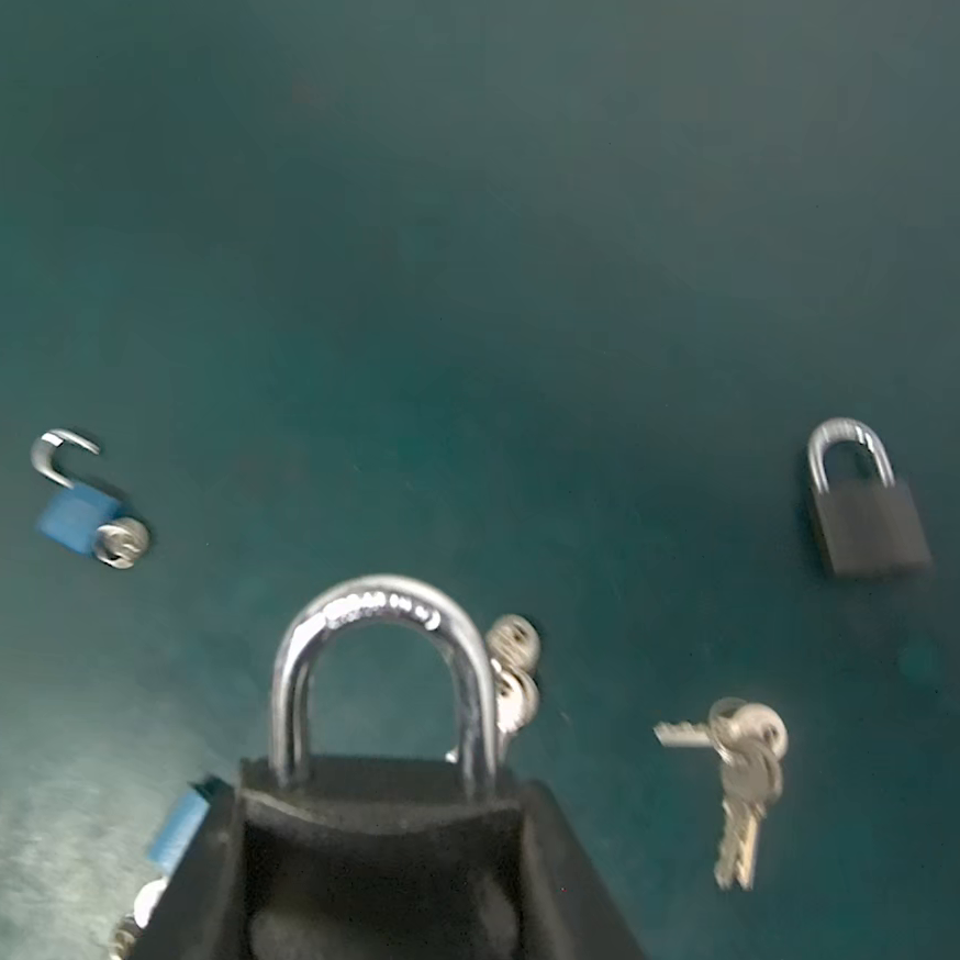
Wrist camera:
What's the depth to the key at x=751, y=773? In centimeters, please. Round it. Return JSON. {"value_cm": 24}
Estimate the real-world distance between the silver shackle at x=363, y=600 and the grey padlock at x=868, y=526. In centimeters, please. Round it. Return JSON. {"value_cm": 23}
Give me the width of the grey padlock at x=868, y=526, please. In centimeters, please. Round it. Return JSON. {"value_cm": 3}
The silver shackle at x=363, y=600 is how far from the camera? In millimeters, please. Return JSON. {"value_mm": 88}
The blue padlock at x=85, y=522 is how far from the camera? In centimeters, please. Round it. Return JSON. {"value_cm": 30}
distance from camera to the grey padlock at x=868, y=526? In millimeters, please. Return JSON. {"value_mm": 252}
